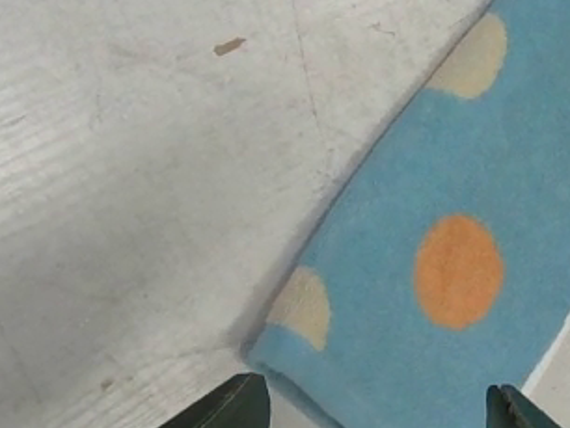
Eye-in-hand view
3D dist the spot at pixel (x=127, y=26) to the spot at pixel (x=295, y=397) (mm) = 140
the spot at pixel (x=293, y=339) z distance from camera (mm) = 272
est. distance the spot at pixel (x=356, y=4) to the spot at pixel (x=284, y=183) (mm) = 76
